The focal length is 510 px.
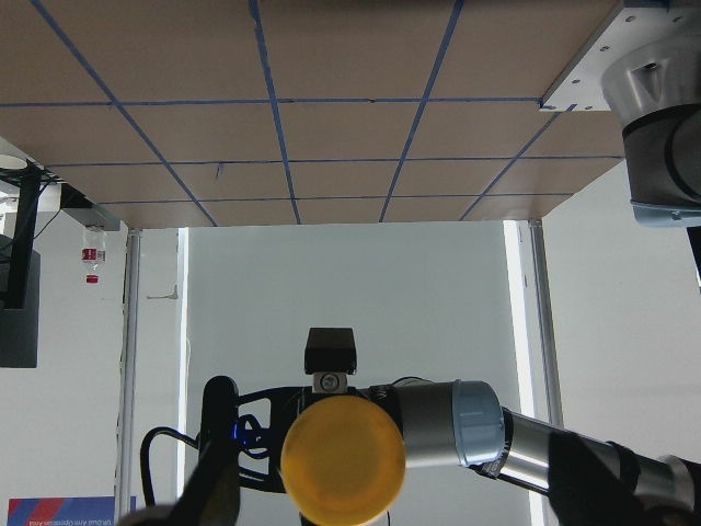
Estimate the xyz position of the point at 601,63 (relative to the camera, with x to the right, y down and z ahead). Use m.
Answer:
(0.349, -0.280, 0.712)

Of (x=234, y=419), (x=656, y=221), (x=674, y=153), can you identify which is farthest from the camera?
(x=656, y=221)

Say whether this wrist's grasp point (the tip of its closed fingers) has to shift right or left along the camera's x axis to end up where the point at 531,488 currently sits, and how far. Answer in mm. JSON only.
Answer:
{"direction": "right", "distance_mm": 193}

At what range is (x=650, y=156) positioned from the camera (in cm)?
65.7

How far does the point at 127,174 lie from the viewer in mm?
1071

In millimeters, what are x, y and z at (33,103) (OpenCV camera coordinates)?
(-488, -244, 775)

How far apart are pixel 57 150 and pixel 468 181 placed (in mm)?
856

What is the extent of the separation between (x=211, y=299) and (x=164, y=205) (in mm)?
1271

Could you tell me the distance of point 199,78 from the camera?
727mm

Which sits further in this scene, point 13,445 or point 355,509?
point 13,445

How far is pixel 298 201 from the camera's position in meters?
1.28

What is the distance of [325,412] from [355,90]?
67.7 cm

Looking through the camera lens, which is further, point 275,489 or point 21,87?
point 21,87

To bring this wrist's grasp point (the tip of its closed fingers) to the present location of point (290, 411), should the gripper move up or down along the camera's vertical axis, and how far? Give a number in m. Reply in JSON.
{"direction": "down", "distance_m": 0.040}

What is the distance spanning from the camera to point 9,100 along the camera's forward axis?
76.1 cm

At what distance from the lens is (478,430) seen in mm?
465

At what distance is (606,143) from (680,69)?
358mm

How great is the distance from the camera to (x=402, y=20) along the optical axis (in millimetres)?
622

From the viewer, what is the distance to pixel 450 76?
2.462ft

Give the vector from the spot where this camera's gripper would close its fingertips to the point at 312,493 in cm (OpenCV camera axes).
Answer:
(-2.5, 1.8, 0.8)

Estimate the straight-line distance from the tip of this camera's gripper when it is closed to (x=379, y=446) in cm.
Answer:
1.2

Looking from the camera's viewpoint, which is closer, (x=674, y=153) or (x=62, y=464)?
(x=674, y=153)

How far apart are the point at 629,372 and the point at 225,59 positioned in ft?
8.17

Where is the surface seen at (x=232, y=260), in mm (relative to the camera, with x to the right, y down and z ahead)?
(-593, -14, 2516)

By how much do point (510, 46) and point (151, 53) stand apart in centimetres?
47.6

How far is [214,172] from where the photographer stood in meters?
1.08

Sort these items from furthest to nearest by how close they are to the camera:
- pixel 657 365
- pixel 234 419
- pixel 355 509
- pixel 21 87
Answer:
pixel 657 365
pixel 21 87
pixel 234 419
pixel 355 509
